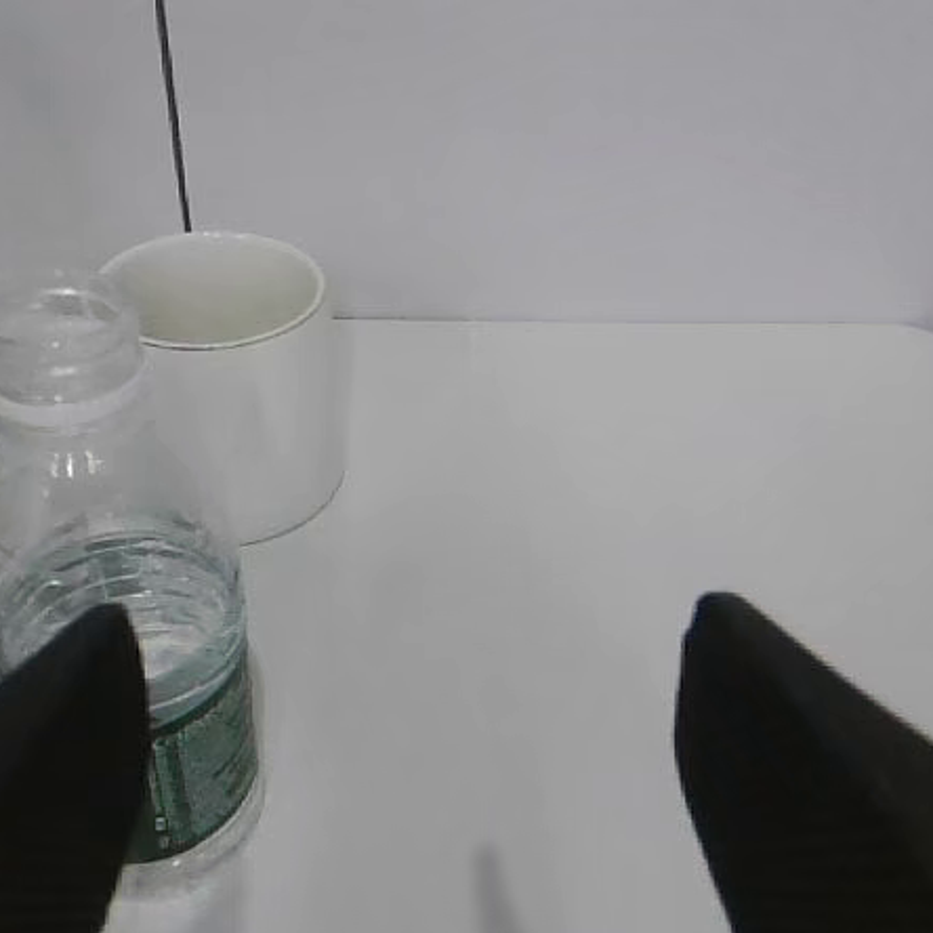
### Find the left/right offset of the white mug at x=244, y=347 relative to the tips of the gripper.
I need to move sideways to line up with the white mug at x=244, y=347, and the move is 52 millimetres to the left.

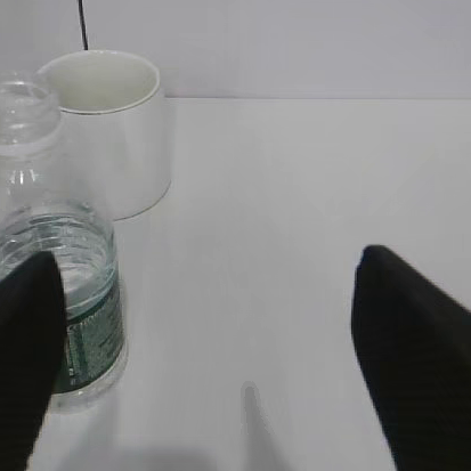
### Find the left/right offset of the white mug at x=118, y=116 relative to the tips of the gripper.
I need to move sideways to line up with the white mug at x=118, y=116, and the move is 52 millimetres to the left.

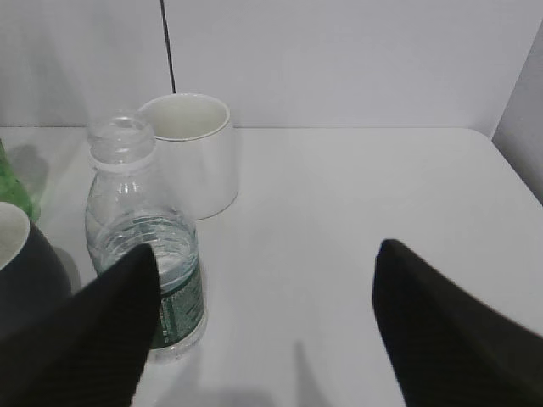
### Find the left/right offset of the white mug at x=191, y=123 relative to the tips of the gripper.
I need to move sideways to line up with the white mug at x=191, y=123, and the move is 69 millimetres to the left.

